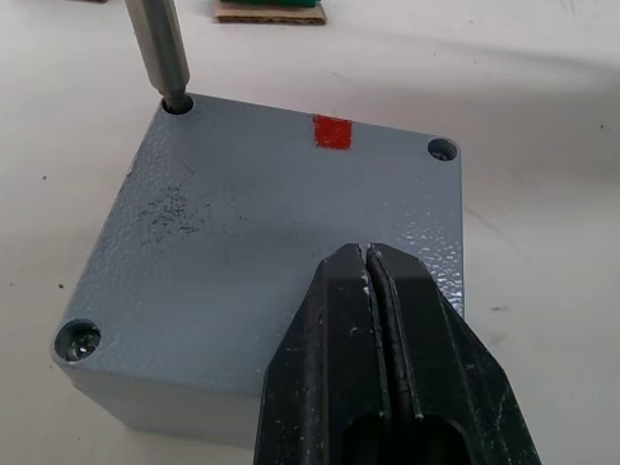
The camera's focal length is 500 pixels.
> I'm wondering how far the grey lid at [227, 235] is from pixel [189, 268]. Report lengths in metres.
0.011 m
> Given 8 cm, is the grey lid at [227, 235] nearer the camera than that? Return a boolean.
false
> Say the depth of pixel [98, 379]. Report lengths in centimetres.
9.1 cm
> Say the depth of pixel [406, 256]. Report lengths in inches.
3.6 in
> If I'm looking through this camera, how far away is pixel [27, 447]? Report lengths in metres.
0.126 m
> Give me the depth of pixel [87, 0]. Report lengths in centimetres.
21.9 cm
